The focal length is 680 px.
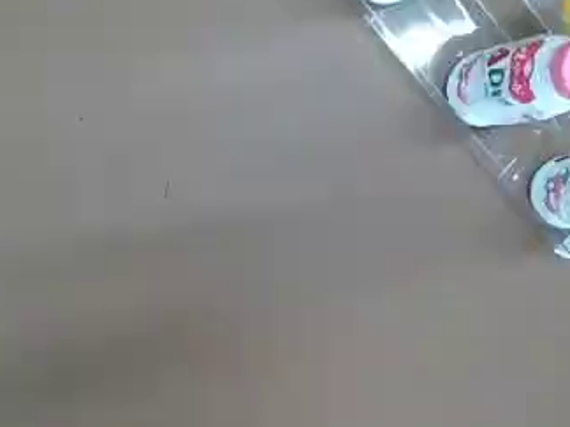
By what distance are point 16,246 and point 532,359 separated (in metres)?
0.496

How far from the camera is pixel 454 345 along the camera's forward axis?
653 millimetres

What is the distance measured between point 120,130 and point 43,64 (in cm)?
9.0

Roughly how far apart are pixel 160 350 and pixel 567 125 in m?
0.426

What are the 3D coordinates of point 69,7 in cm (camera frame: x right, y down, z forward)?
(-19.0, -18.1, 59.2)

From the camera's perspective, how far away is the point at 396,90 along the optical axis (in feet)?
2.042

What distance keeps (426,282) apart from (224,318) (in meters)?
0.192

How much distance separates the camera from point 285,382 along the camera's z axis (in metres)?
0.645

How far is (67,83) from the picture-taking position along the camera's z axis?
0.599 metres

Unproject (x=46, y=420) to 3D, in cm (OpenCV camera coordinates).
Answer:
(-22.7, 19.8, 63.2)

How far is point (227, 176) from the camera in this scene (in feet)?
2.032

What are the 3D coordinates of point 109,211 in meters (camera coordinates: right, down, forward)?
(-0.160, -0.001, 0.615)

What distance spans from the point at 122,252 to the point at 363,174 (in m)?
0.232

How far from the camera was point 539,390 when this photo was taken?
2.180ft

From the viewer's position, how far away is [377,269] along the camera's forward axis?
2.099ft

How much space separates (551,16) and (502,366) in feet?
1.060

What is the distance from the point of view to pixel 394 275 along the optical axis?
2.105 feet

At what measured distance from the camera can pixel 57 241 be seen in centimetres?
61.4

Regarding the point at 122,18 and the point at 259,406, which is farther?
the point at 259,406

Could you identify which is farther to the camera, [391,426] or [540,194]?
[391,426]
